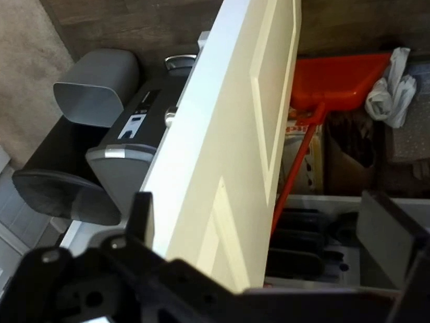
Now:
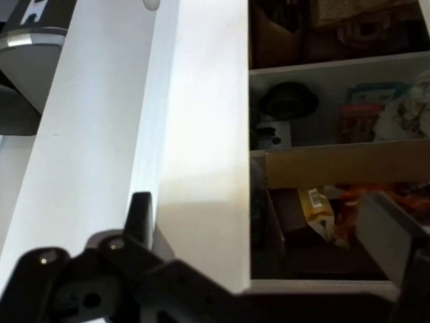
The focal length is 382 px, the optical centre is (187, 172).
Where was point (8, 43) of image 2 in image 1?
[105, 153]
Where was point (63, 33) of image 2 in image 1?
[153, 152]
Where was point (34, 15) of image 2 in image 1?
[130, 132]
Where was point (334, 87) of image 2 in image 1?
hidden
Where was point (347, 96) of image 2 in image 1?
hidden
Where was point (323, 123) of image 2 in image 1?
hidden
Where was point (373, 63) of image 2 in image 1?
out of view
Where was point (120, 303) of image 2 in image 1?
on the gripper
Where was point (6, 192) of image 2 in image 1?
hidden
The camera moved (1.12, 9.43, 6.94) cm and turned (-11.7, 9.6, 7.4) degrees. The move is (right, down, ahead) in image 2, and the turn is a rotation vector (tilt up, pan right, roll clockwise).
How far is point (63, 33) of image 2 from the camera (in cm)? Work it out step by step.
Match in image 1: (153, 152)
Lens distortion: small
With the camera's turn undone = (153, 152) rotated by (11.7, -9.6, -7.4) degrees = (77, 79)
Disparity in y = 79 − 33 = 46 px
Pixels from centre = 79 − 172 = -93 px
Depth = (focal length × move down − pixels from centre × move ahead) ÷ disparity = (382 × 9.43 − (-93) × 6.94) ÷ 46 = (3602.26 − (-645.42)) ÷ 46 = 4247.68 ÷ 46 = 92.3 cm
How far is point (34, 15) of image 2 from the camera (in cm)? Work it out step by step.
Match in image 1: (130, 132)
Lens distortion: small
With the camera's turn undone = (130, 132) rotated by (11.7, -9.6, -7.4) degrees = (48, 60)
Disparity in y = 60 − 15 = 45 px
Pixels from centre = 60 − 172 = -112 px
Depth = (focal length × move down − pixels from centre × move ahead) ÷ disparity = (382 × 9.43 − (-112) × 6.94) ÷ 45 = (3602.26 − (-777.28)) ÷ 45 = 4379.54 ÷ 45 = 97.3 cm
